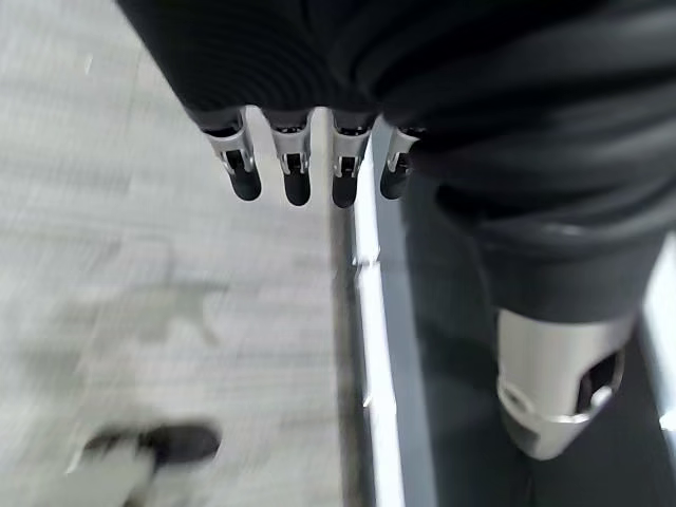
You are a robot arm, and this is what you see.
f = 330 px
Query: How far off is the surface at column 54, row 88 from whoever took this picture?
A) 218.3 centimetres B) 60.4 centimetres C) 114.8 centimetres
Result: B
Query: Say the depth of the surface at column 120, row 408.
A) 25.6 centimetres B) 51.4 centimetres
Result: B
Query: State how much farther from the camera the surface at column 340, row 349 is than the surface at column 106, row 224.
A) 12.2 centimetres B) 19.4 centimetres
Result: A
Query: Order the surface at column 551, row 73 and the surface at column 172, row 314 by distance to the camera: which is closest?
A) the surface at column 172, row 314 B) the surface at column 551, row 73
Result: B
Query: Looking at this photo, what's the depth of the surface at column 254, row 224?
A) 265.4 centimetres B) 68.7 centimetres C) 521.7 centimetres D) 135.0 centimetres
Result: B
